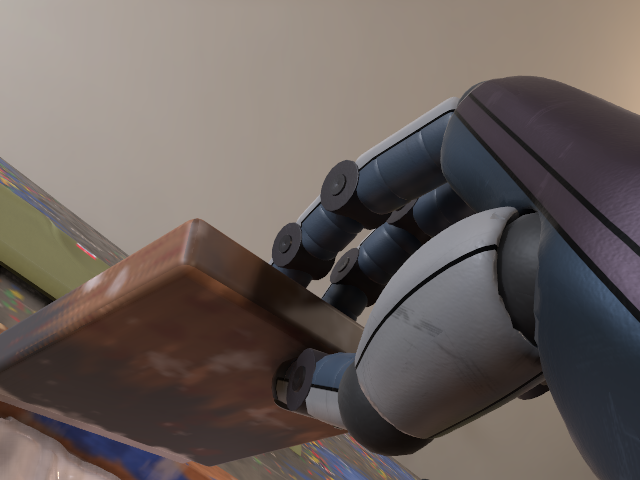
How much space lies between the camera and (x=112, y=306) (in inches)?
5.19

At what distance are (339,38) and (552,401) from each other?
1198mm

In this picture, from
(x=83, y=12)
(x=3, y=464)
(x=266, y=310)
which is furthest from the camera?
(x=83, y=12)

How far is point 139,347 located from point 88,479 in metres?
0.20

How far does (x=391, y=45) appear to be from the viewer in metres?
1.33

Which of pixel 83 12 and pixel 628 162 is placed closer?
pixel 628 162

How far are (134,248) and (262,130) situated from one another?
36.2cm

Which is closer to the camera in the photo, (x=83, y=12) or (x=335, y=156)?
(x=83, y=12)

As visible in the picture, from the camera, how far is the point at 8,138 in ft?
3.58

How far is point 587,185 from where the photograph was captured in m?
0.07

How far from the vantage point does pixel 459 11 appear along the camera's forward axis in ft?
4.49

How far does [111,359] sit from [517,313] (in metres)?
0.11

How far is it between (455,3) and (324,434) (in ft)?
4.45

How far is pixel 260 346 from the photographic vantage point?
142 mm

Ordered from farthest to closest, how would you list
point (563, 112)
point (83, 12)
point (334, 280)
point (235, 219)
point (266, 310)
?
point (235, 219) → point (83, 12) → point (334, 280) → point (266, 310) → point (563, 112)

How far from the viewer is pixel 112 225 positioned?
1.19 m

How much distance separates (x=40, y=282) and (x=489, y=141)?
1.663 ft

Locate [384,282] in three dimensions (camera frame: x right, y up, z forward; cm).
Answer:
(1.8, -1.2, 16.2)

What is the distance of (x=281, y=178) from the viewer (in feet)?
4.26

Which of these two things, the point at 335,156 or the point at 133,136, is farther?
the point at 335,156

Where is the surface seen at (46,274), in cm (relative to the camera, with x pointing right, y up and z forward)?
(-24.7, -3.1, 53.5)

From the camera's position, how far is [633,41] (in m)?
1.57

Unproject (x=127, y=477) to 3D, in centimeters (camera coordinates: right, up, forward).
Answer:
(-10.7, -13.2, 32.9)
